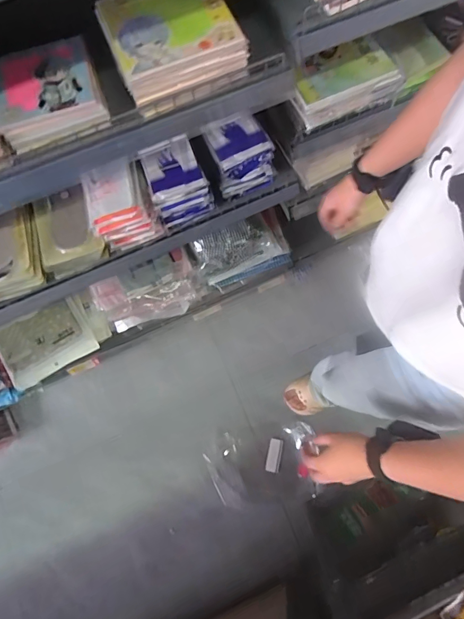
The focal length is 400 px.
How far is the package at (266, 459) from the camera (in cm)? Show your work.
Opposite edges: (206, 465), (304, 465)
True span: about 30.4 cm
Span in the image = 304 - 206 = 98 px
Depth = focal length * true span / span in the image = 400 * 30.4 / 98 = 124.1 cm
